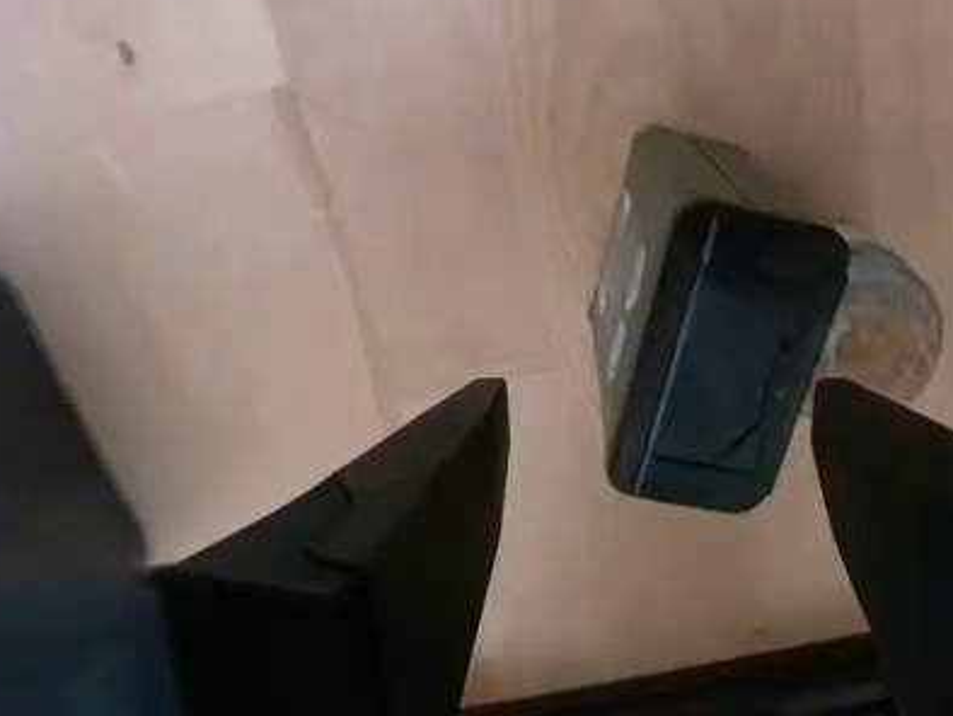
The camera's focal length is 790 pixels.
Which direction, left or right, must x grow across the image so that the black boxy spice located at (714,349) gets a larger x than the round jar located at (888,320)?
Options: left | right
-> left
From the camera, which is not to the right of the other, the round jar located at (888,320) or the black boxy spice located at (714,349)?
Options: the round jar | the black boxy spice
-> the black boxy spice
